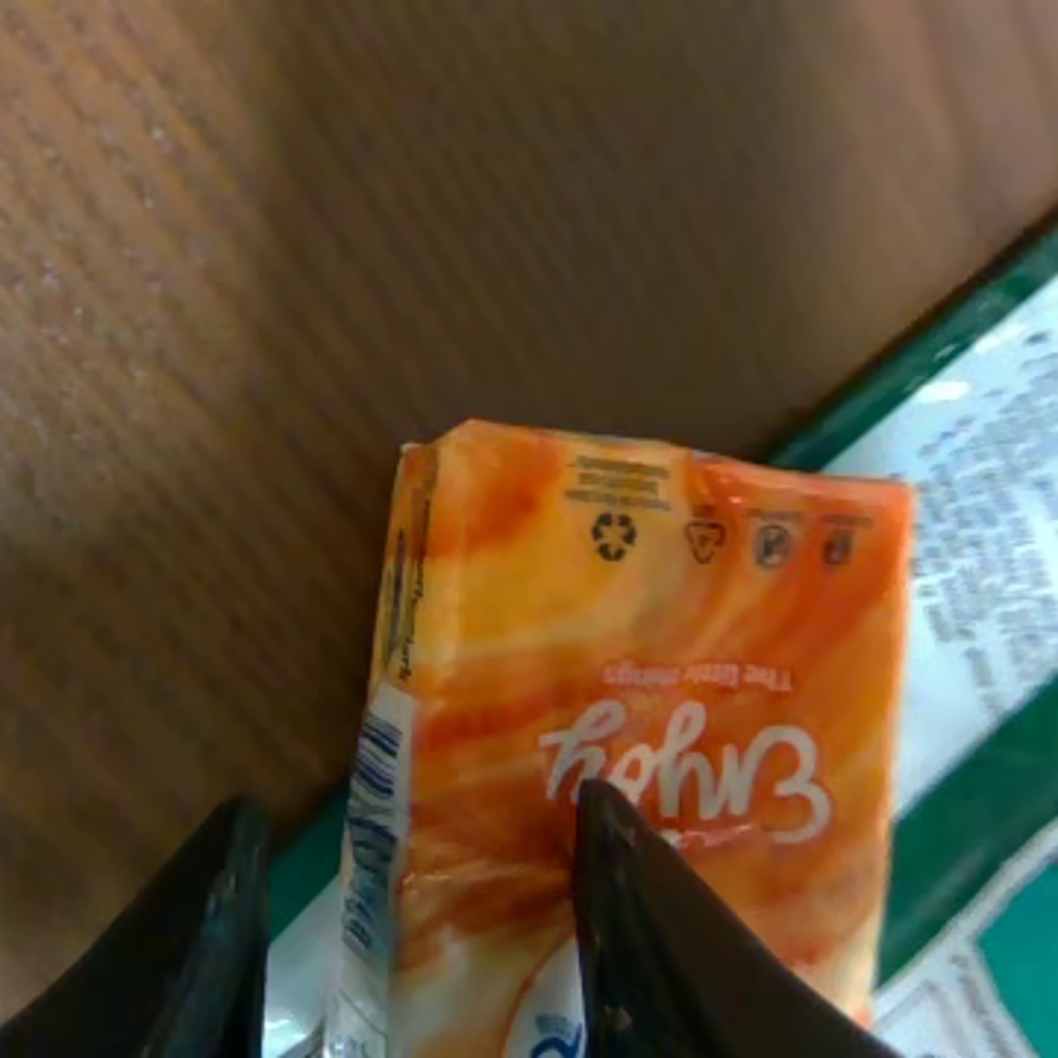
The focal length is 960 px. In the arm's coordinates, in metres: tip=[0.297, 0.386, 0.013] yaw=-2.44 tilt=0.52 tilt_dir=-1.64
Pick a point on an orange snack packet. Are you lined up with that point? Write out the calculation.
Orange snack packet: pixel (642, 633)
Going straight down, the gripper lands at: (401, 875)
Error right in the image ~ 0.019 m
Error up in the image ~ 0.024 m
Image right, in the arm's axes = (cos(yaw), sin(yaw)) = (cos(-2.44), sin(-2.44)) = (-0.764, -0.645)
Image up, in the arm's axes = (-sin(yaw), cos(yaw)) = (0.645, -0.764)
Move = error right * image right + error up * image up = 0.019 * (-0.764, -0.645) + 0.024 * (0.645, -0.764) = (0.001, -0.031) m
Target = tip + move = (0.297, 0.386) + (0.001, -0.031) = (0.298, 0.355) m
Length of the move = sqrt(0.001**2 + (-0.031)**2) = 0.031 m
Lined up (within 0.02 m)? 0.031 >= 0.02, so no
